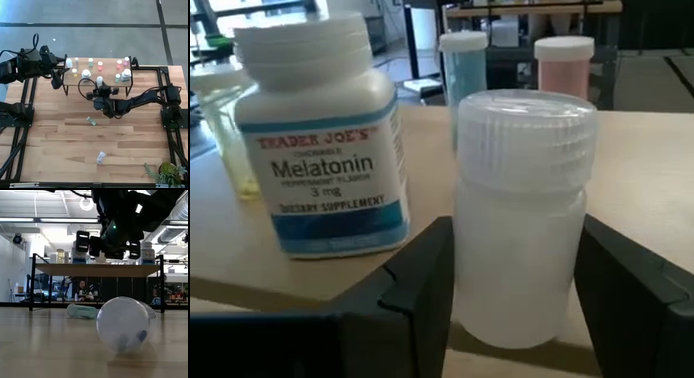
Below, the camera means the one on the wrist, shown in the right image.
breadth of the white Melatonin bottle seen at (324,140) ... 0.050 meters.
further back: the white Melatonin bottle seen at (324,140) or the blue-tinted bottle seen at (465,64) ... The blue-tinted bottle.
